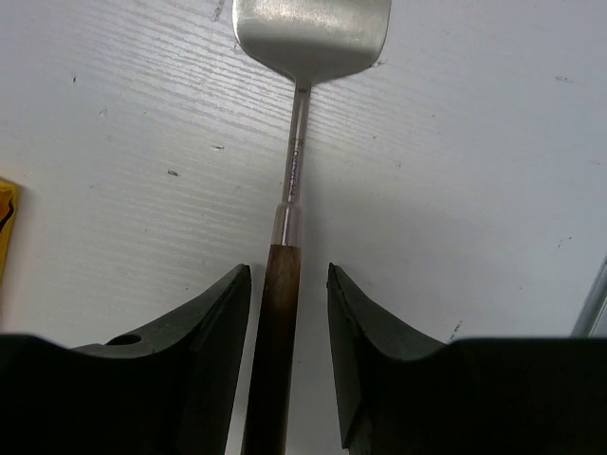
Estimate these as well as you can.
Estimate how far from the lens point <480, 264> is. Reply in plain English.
From the lens, point <480, 264> is about 165 millimeters away.
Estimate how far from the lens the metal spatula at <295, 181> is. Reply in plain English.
From the lens, the metal spatula at <295, 181> is about 140 millimeters away.
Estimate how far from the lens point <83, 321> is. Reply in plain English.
From the lens, point <83, 321> is about 164 millimeters away.
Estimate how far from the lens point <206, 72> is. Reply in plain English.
From the lens, point <206, 72> is about 145 millimeters away.
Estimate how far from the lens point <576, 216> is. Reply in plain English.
From the lens, point <576, 216> is about 162 millimeters away.
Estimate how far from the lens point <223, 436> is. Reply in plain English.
From the lens, point <223, 436> is about 103 millimeters away.
